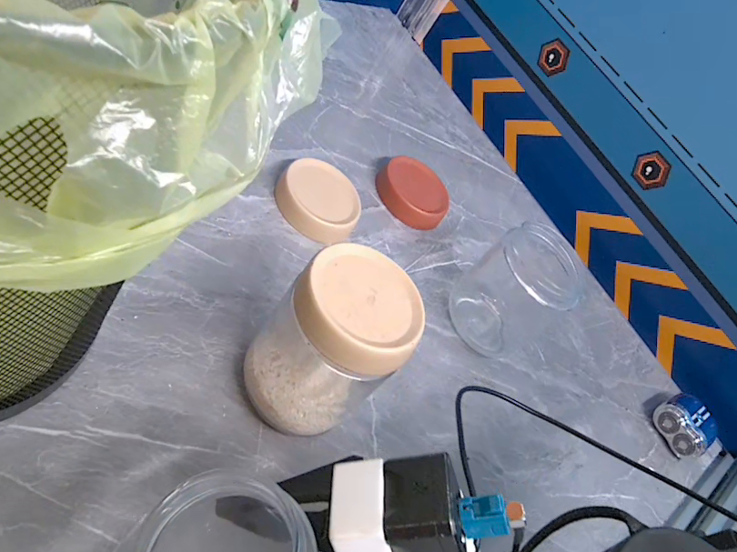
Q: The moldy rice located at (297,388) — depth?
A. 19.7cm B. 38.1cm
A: B
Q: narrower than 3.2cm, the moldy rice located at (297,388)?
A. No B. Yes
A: A
